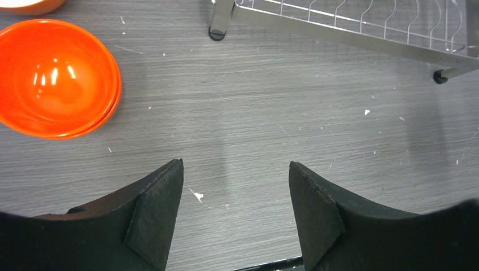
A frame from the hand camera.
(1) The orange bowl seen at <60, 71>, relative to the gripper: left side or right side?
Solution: Left.
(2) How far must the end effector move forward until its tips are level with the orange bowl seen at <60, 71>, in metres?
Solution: 0.13 metres.
